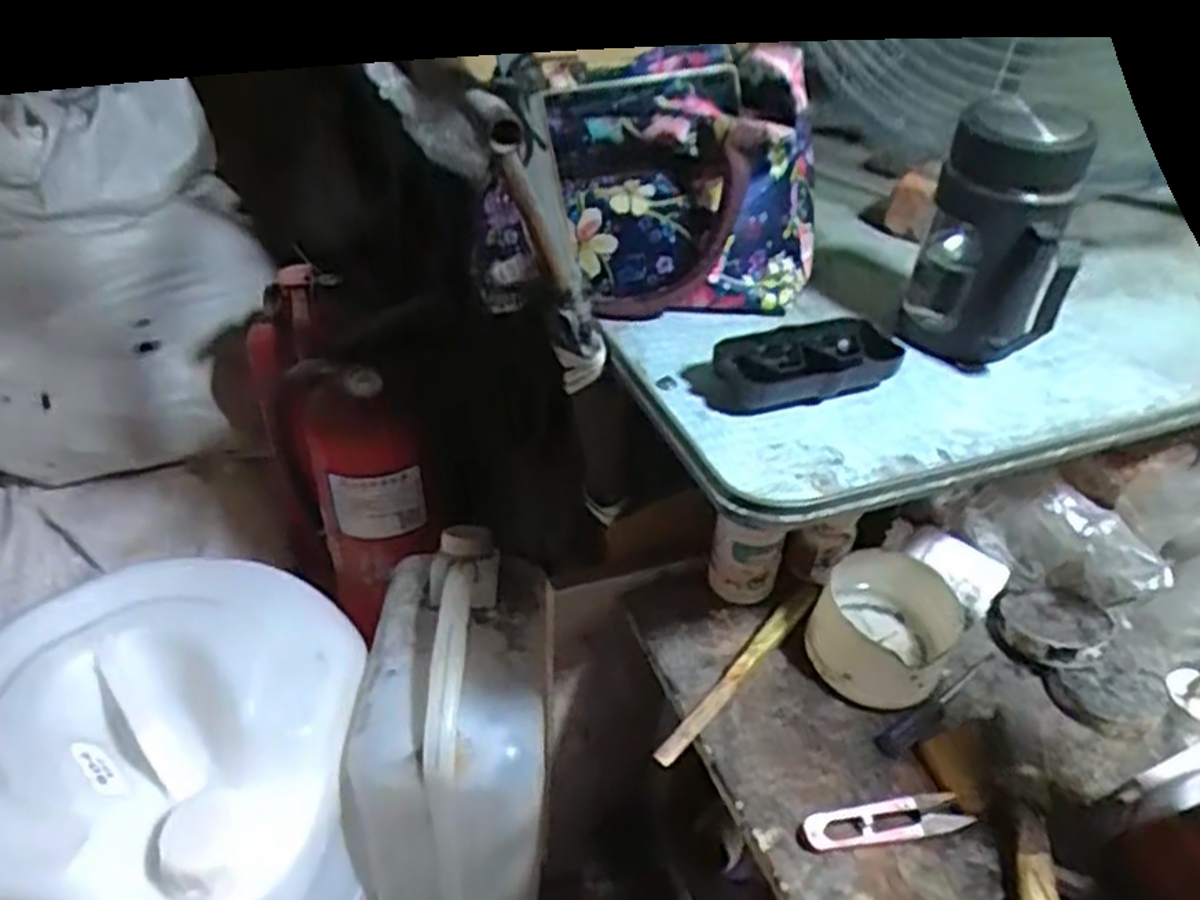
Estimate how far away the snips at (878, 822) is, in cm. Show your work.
Edges: (803, 843), (976, 816)
True size ≈ 10.4 cm
Size in pixels = √((976 − 803)² + (843 − 816)²) = 175 px
Focal length ≈ 860 px
Distance = focal length × true size / size in pixels = 860 × 10.4 / 175 = 51.1 cm
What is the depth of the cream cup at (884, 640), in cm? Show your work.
Edges: (918, 559), (849, 701)
True size ≈ 10.7 cm
Size in pixels = √((918 − 849)² + (701 − 559)²) = 158 px
Distance = focal length × true size / size in pixels = 860 × 10.7 / 158 = 58.2 cm
